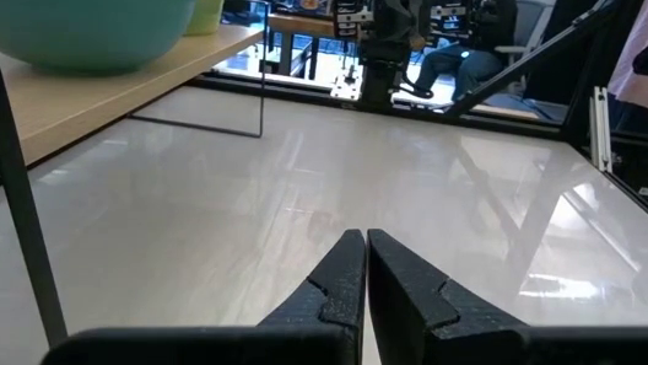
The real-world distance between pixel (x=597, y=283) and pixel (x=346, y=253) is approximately 0.40 meters.
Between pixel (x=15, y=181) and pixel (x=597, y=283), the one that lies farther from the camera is pixel (x=597, y=283).
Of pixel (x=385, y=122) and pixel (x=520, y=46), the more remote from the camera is pixel (x=520, y=46).
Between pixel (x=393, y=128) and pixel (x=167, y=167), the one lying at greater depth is pixel (x=393, y=128).
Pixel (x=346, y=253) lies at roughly 0.09 meters from the camera.
